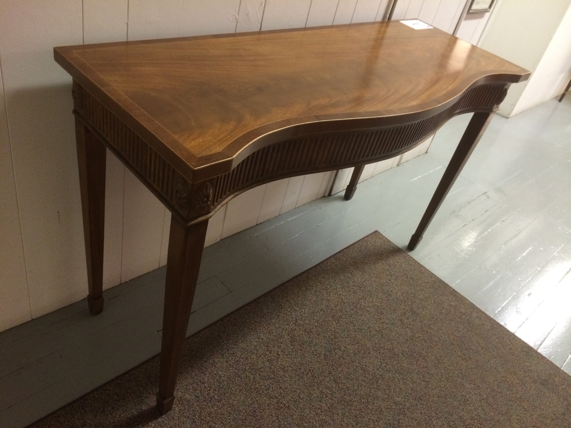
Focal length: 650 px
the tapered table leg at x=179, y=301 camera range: 6.4 feet
